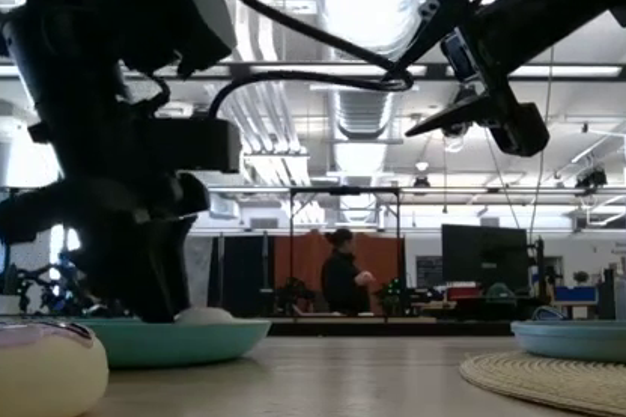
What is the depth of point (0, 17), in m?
0.283
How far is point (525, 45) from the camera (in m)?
0.388
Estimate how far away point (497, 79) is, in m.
0.404
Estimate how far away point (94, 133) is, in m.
0.286
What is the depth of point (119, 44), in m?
0.277
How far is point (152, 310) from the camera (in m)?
0.305
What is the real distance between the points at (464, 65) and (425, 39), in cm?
10.2
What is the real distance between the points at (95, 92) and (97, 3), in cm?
4.7
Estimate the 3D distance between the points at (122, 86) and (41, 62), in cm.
4.3
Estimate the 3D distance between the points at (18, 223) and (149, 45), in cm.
12.5
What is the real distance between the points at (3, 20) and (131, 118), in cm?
8.9
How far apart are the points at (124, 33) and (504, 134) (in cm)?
32.5
